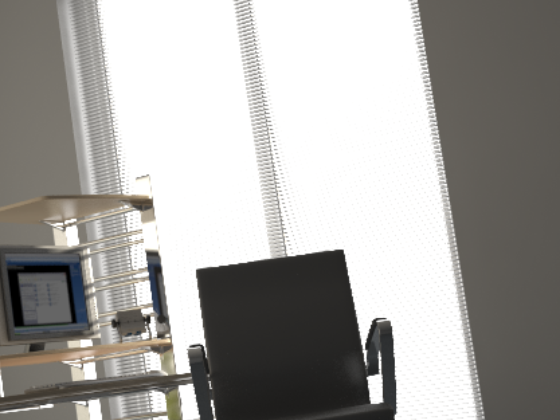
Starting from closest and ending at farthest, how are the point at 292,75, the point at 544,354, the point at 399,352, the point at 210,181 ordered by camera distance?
the point at 544,354, the point at 399,352, the point at 292,75, the point at 210,181

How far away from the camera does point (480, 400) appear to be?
506 cm

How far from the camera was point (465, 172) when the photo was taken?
5077mm

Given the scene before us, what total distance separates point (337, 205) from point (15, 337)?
1.78 m

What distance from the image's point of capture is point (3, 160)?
6.47 meters

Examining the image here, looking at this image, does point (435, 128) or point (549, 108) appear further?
point (435, 128)

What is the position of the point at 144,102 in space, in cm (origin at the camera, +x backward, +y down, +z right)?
(-623, -55, -70)

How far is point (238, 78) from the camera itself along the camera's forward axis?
5.93m

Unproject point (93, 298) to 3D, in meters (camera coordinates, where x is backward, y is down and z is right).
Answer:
(-4.80, 0.36, -0.74)

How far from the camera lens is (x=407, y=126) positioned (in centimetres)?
544

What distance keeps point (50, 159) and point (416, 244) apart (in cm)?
213

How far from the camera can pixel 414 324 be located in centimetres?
537

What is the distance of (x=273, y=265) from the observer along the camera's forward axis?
151 inches

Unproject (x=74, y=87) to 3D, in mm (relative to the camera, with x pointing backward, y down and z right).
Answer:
(-6309, -633, -1066)

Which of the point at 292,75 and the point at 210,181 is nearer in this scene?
the point at 292,75

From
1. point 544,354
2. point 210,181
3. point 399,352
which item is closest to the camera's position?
point 544,354

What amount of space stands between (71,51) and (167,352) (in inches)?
86.4

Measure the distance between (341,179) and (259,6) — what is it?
932 mm

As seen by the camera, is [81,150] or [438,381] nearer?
[438,381]

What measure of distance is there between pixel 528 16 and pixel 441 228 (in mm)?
1011

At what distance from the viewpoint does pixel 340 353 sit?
145 inches

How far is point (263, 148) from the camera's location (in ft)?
18.7

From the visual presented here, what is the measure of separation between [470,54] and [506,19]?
21cm
